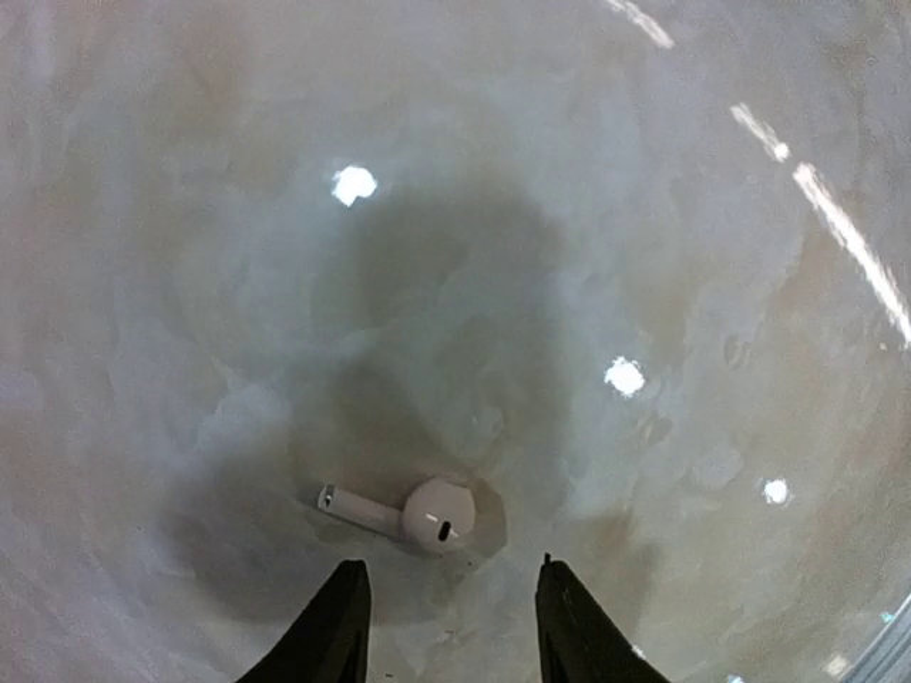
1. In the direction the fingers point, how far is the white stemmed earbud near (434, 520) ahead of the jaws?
Estimated 0.01 meters.
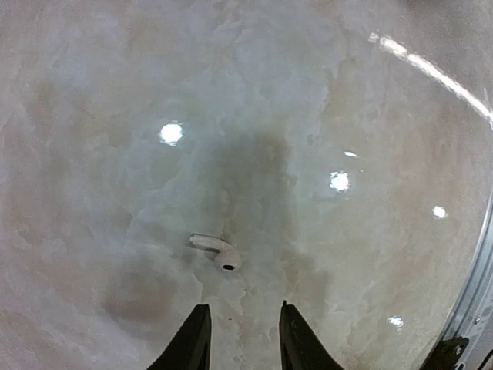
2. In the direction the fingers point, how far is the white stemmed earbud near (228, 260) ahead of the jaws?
Estimated 0.06 meters.
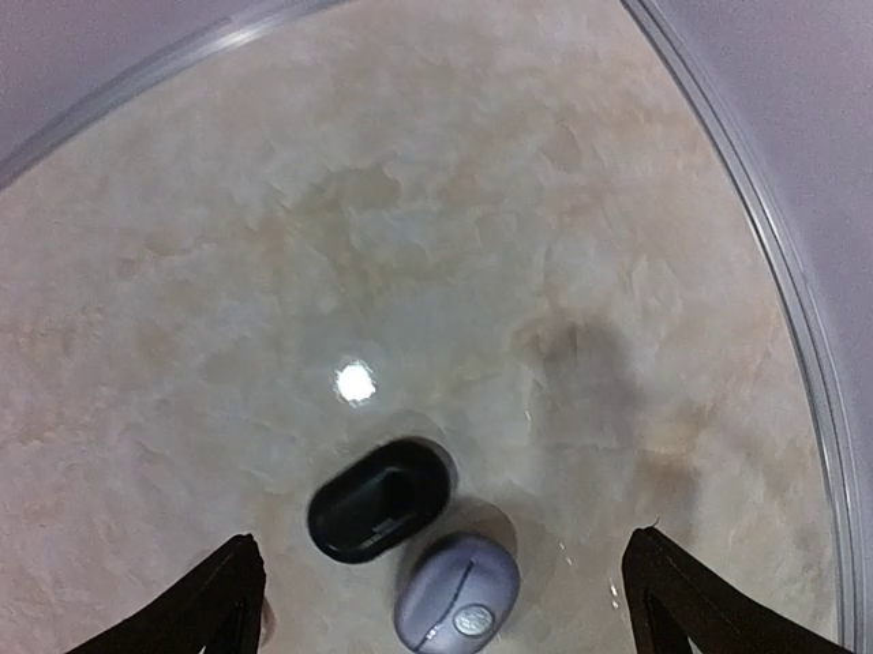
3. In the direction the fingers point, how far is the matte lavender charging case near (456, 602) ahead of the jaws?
Estimated 0.04 meters.
